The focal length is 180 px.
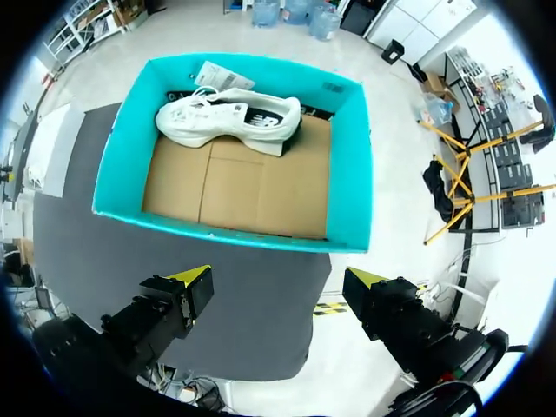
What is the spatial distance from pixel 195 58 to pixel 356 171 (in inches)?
13.40

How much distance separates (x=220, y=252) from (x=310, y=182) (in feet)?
0.754

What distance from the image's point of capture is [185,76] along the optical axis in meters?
0.263

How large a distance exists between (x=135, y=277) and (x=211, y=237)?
308mm

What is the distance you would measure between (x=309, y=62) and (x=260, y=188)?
1.641 m

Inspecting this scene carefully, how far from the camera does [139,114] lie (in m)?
0.235

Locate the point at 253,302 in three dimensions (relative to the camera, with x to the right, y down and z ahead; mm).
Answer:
(-54, 202, 340)

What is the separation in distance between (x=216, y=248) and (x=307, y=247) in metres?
0.207

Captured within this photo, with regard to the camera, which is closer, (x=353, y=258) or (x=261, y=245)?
(x=261, y=245)

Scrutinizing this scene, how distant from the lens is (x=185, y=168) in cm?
33.6

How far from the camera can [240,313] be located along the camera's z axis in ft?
1.095

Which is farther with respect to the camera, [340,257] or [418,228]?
[418,228]

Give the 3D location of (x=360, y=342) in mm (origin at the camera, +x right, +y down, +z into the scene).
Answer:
(720, 1228, 1177)

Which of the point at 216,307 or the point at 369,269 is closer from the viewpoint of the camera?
the point at 216,307

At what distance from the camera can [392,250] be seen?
4.118 feet

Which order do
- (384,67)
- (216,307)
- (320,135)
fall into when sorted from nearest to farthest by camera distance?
(216,307) → (320,135) → (384,67)

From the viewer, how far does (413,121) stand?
57.24 inches

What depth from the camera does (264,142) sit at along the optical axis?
331 millimetres

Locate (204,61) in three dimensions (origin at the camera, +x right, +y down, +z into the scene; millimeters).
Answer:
(-131, -252, 228)

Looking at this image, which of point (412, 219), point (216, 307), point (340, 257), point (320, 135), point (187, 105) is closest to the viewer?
point (187, 105)

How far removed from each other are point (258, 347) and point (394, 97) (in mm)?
2268

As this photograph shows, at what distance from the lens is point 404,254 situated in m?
1.273

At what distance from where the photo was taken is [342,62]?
1.381m
